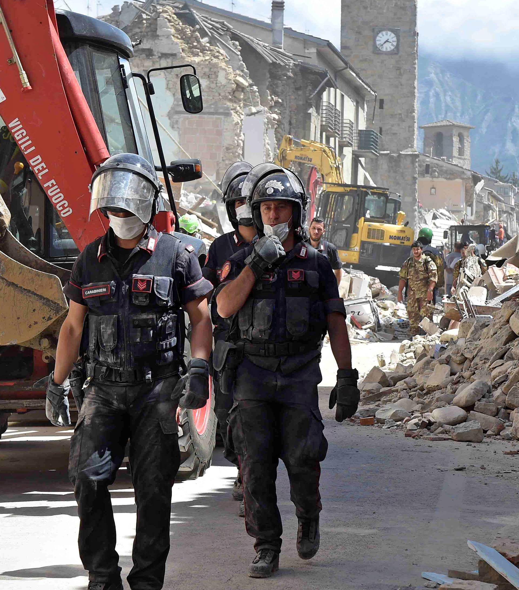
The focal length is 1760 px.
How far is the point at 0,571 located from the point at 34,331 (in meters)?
2.26

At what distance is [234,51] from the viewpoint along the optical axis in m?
72.5

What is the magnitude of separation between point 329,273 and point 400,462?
5.55 meters

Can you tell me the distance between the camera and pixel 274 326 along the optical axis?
27.2 ft

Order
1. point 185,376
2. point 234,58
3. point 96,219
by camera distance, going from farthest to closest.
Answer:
point 234,58 > point 96,219 > point 185,376

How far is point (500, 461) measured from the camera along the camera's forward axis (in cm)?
1373

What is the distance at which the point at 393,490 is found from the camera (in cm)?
1182

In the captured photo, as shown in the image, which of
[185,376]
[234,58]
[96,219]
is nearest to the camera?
[185,376]

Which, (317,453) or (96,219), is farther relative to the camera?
(96,219)

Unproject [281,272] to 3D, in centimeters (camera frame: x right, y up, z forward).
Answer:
(11, 11, 843)

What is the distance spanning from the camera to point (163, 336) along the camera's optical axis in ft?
24.2

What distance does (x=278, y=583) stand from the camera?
7.78 metres

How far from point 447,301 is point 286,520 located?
19.2 m

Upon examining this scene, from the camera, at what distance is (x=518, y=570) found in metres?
7.23

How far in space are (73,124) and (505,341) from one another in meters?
8.92

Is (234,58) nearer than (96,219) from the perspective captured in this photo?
No

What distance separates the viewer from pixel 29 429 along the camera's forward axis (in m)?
17.2

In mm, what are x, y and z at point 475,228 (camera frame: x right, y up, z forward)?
(7627, 2357, 62219)

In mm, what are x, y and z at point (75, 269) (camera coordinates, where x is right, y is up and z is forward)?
(-788, 108, 7547)

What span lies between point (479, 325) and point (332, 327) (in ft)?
42.8

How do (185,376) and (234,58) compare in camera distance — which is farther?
(234,58)

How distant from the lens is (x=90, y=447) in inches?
278

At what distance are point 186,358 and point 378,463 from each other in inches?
114
